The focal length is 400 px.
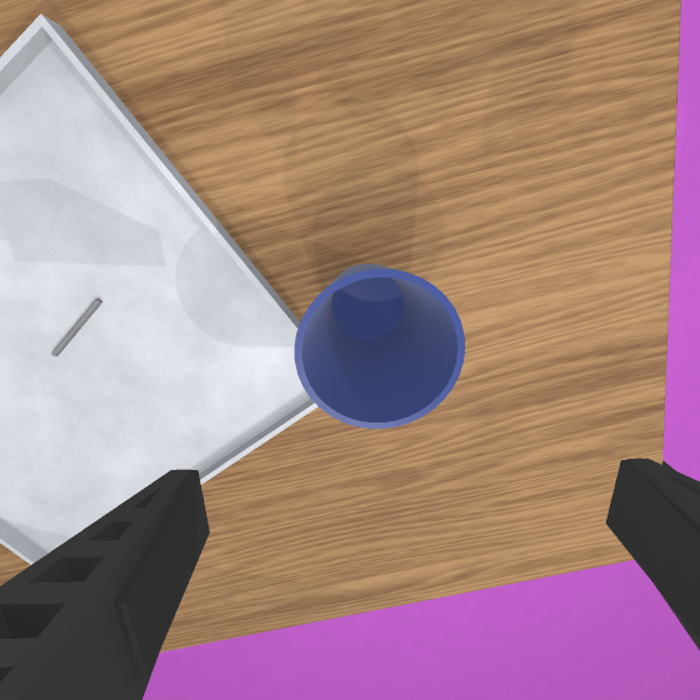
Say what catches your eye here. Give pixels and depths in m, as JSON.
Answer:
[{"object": "cup", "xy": [379, 348], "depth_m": 0.227}, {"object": "tray", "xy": [158, 323], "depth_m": 0.232}]

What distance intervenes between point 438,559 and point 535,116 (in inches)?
11.63

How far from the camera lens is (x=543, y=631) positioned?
1384 millimetres

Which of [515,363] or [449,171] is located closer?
[449,171]

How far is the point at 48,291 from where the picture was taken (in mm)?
224

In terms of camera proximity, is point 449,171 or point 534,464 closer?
point 449,171

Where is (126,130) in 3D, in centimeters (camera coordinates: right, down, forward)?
(-10.9, -10.7, 19.7)

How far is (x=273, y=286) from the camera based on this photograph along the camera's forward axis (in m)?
0.23

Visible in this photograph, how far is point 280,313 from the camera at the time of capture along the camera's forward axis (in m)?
0.22

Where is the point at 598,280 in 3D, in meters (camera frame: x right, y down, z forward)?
(0.143, -0.040, 0.232)

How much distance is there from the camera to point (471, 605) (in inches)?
52.40

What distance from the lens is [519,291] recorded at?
233 mm

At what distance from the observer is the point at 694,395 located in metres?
1.07

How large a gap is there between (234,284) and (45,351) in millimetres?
121

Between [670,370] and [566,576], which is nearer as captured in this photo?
[670,370]

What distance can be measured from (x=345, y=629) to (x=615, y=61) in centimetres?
159.3

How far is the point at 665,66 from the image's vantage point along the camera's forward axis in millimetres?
196

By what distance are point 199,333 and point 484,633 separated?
160.3cm
